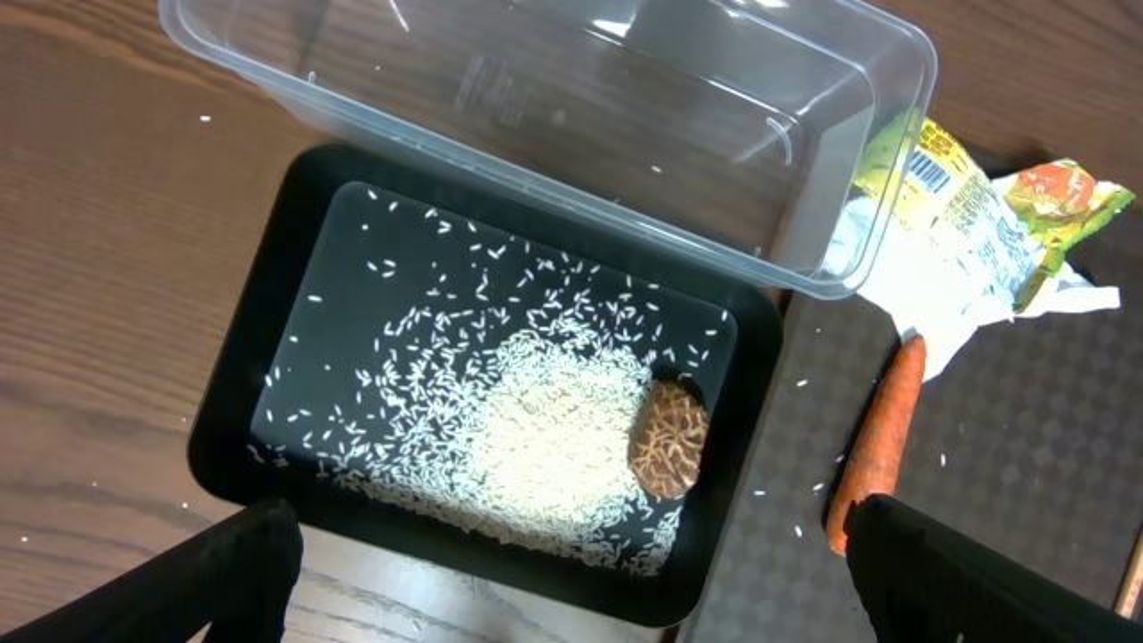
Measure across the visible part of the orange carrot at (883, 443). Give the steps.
Physical span ≈ 13.5 cm
Opposite edges: (840, 554), (923, 341)
Span in pixels = √((923 − 840)² + (554 − 341)²) = 229 px
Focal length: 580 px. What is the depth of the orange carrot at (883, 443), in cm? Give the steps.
Distance = focal length × physical span / span in pixels = 580 × 13.5 / 229 = 34.2 cm
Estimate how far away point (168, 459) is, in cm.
31.5
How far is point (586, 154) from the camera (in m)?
0.340
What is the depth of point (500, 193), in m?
0.309
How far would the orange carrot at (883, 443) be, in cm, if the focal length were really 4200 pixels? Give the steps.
Distance = focal length × physical span / span in pixels = 4200 × 13.5 / 229 = 247.6 cm
